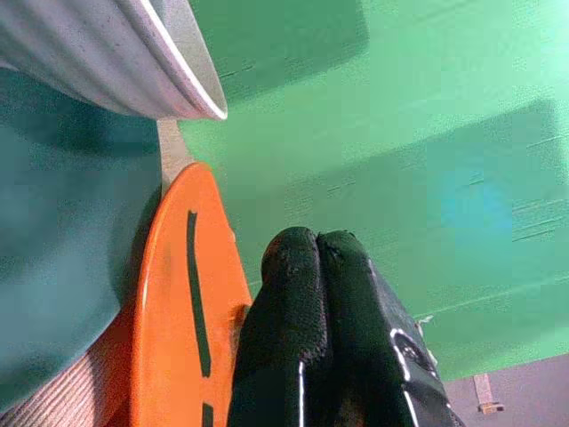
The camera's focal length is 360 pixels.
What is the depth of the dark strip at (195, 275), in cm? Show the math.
Physical size ~ 10.0 cm
Edge pixels: (189, 212), (205, 376)
Size in the image = sqrt((205 - 189)**2 + (376 - 212)**2) = 165 px
Distance = focal length * physical size / size in the image = 360 * 10.0 / 165 = 21.8 cm
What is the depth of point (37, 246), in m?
0.113
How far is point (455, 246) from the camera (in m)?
0.352
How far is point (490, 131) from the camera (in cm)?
31.9
